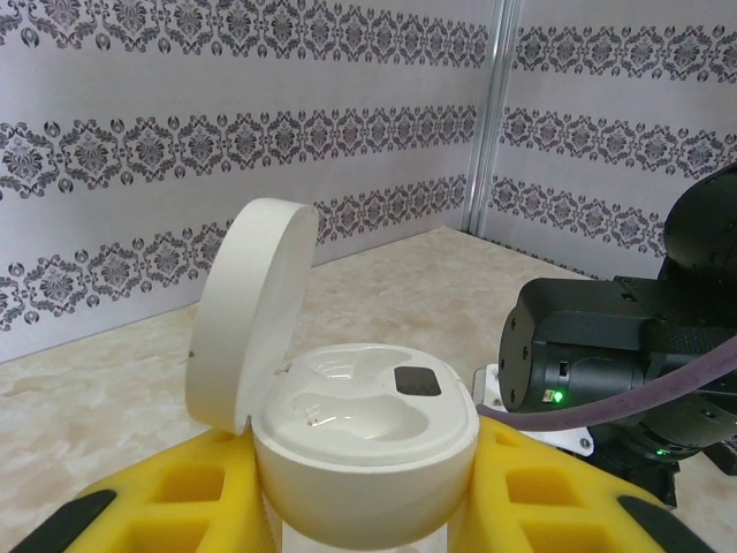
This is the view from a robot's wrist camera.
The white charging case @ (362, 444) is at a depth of 2.6 inches.
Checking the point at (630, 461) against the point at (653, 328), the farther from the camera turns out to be the point at (630, 461).
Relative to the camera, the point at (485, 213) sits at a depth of 37.9 inches.
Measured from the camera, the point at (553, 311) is 8.2 inches away.
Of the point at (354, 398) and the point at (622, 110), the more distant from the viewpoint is the point at (622, 110).
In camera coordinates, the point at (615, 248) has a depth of 31.0 inches.
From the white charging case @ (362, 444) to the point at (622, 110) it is 32.9 inches.
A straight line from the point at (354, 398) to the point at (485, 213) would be 36.8 inches long.
